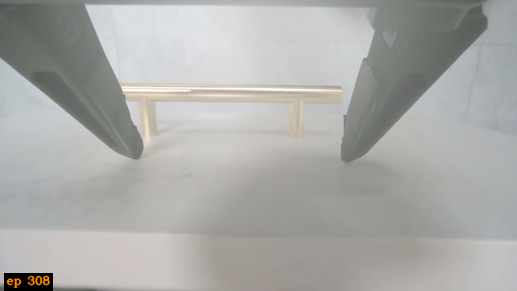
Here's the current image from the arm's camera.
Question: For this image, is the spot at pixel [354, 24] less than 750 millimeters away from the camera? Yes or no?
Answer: yes

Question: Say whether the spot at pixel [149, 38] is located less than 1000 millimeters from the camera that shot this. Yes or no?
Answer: yes

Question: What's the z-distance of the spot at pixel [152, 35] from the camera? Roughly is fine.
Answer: 618 millimeters

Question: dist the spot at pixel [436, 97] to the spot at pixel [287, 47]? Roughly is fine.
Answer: 379 millimeters

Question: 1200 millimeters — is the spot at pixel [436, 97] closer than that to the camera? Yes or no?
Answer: yes

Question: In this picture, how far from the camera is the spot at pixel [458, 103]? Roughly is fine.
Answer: 642 millimeters

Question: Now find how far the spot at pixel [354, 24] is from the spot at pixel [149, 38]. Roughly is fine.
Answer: 472 millimeters

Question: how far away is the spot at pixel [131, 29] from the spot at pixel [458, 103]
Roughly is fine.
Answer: 801 millimeters

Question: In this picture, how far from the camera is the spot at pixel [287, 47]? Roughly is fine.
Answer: 609 millimeters

